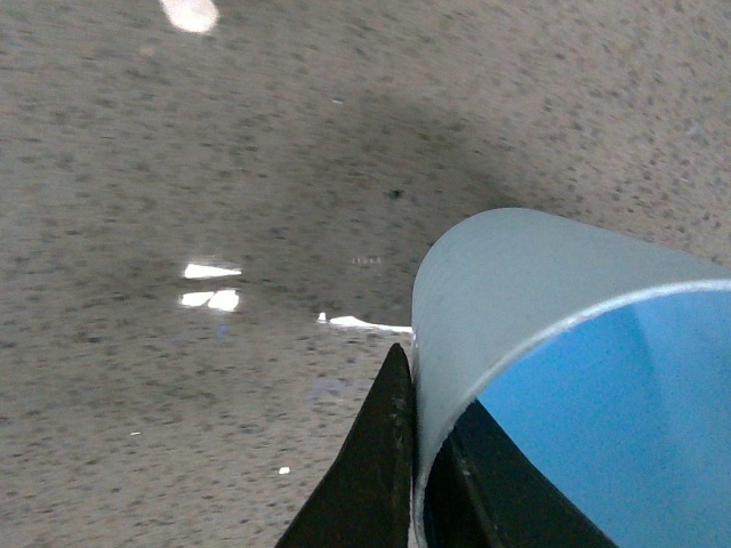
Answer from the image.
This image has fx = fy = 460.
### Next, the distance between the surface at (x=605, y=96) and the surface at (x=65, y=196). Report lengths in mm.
Roughly 183 mm.

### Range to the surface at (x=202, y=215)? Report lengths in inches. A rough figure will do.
Roughly 6 in.

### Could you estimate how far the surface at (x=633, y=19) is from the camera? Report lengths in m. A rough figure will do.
Roughly 0.16 m.

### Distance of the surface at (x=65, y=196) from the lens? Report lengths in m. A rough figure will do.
Roughly 0.14 m.

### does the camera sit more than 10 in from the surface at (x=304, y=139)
No.

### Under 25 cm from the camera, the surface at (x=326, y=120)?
Yes.

